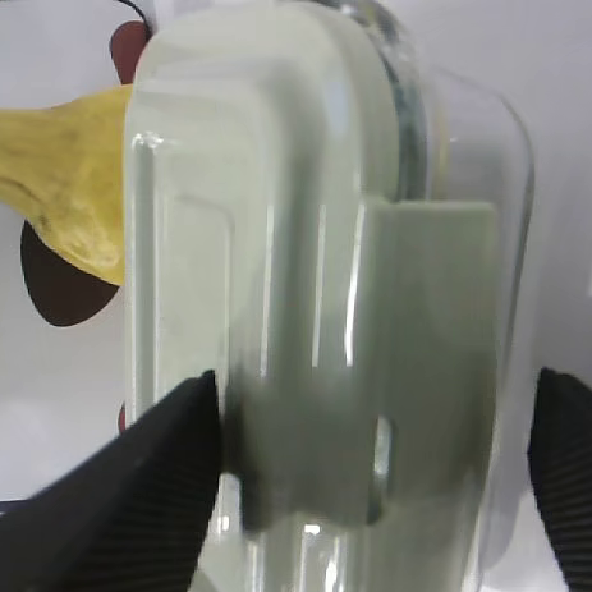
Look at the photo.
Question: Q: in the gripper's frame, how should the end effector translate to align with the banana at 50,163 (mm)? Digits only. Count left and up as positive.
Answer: [110, 21]

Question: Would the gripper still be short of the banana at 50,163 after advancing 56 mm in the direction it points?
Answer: Yep.

